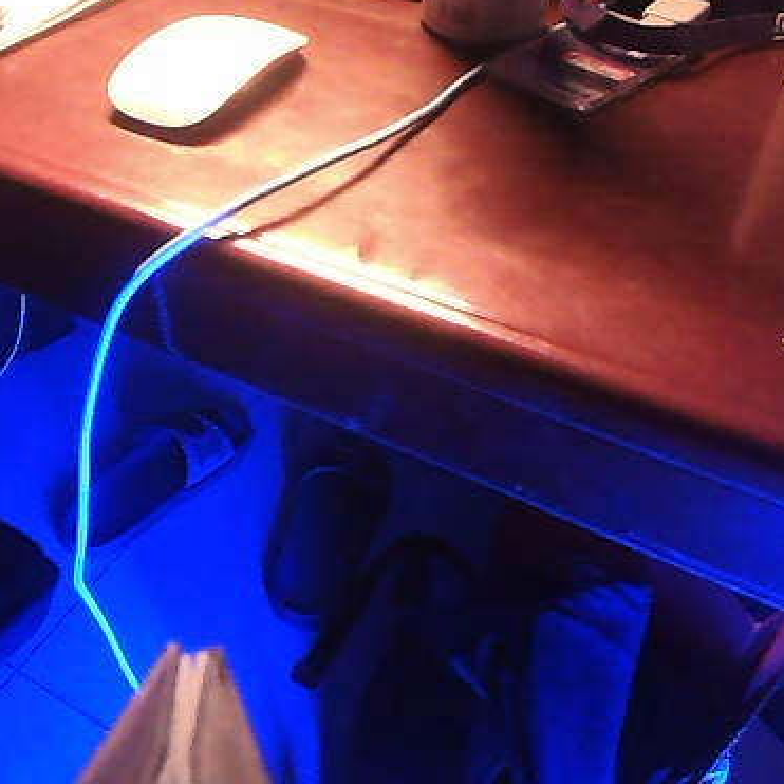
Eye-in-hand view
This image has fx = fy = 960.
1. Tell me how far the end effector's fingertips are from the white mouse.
15.0 inches.
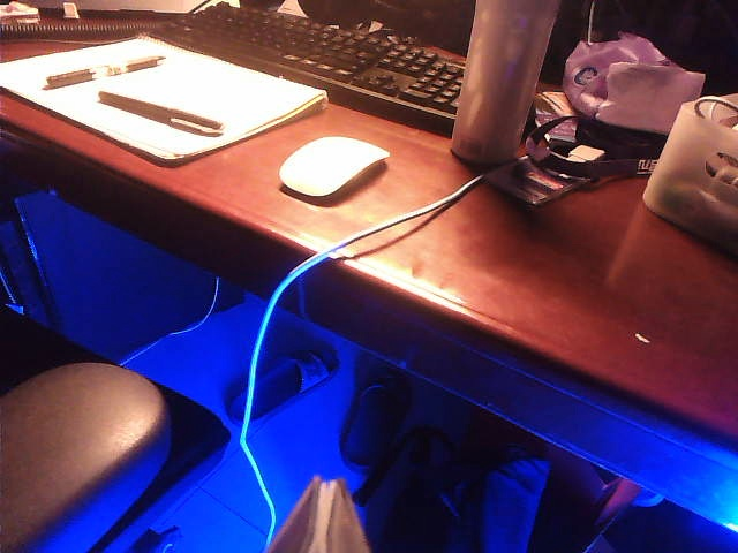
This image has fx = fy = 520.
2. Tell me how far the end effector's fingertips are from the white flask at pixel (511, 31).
16.9 inches.
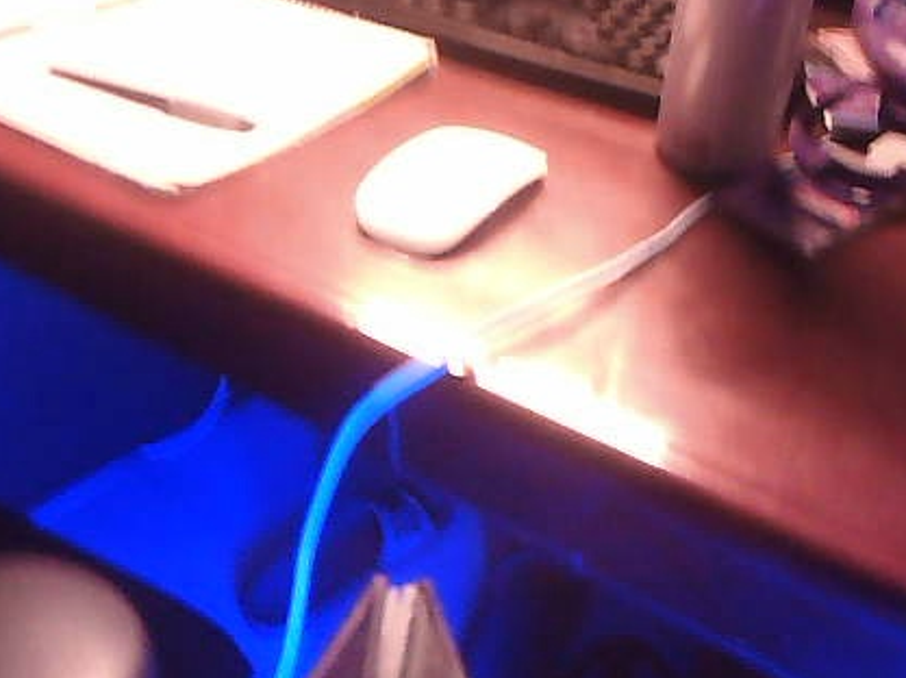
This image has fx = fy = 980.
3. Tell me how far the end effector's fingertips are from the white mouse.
15.4 inches.
